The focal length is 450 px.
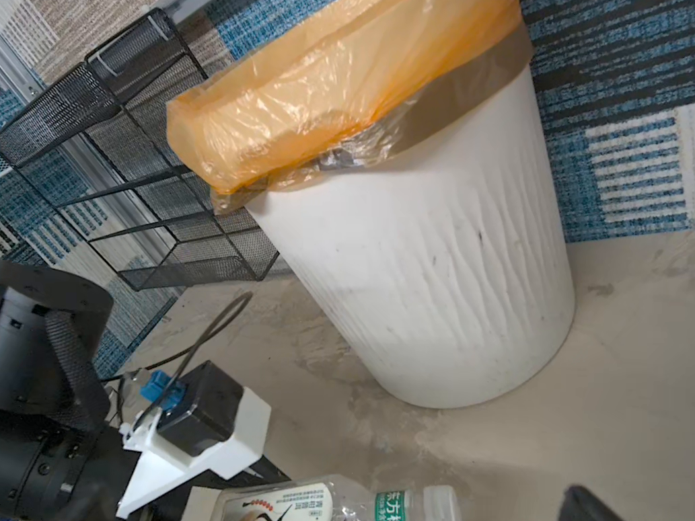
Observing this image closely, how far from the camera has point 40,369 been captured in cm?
23.1

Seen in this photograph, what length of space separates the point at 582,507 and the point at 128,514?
240mm

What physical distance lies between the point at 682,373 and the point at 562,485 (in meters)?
0.117

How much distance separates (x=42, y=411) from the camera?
0.770ft

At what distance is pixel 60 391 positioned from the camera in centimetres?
23.8

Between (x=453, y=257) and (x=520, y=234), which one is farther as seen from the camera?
(x=520, y=234)

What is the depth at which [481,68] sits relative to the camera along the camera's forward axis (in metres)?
0.257

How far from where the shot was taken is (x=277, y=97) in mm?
227

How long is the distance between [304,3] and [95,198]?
22.56 inches

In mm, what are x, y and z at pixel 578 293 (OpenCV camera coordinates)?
(215, 28, 430)

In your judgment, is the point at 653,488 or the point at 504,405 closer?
the point at 653,488

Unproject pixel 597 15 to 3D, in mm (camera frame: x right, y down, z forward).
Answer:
(205, -190, 375)

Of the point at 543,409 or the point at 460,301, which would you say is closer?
the point at 460,301

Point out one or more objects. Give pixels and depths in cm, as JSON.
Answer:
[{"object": "white ribbed bin", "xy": [434, 284], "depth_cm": 30.6}]

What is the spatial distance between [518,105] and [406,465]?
0.903ft

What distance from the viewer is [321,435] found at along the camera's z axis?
44.7cm

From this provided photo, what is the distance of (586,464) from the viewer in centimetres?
32.2

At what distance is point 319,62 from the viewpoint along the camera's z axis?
22.2cm
